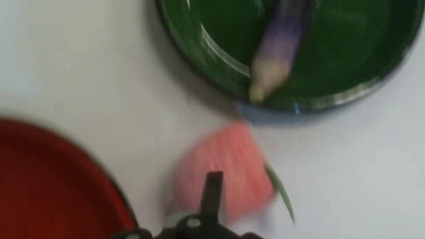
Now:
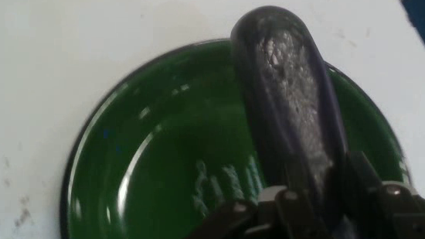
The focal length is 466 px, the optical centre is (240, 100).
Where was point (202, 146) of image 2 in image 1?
out of view
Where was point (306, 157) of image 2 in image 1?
out of view
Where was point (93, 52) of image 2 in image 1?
out of view
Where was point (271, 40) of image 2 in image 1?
out of view
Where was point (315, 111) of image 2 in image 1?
out of view
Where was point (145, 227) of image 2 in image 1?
out of view
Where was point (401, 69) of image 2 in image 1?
out of view
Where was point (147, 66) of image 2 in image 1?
out of view
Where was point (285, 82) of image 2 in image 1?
out of view
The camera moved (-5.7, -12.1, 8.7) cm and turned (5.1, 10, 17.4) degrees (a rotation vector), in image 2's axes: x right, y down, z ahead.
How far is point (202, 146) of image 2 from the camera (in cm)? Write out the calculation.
Match in image 1: out of view, so can't triangulate
Estimated depth ≈ 33.1 cm
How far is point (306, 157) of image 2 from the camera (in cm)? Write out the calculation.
Match in image 1: out of view, so can't triangulate
Estimated depth ≈ 18.5 cm
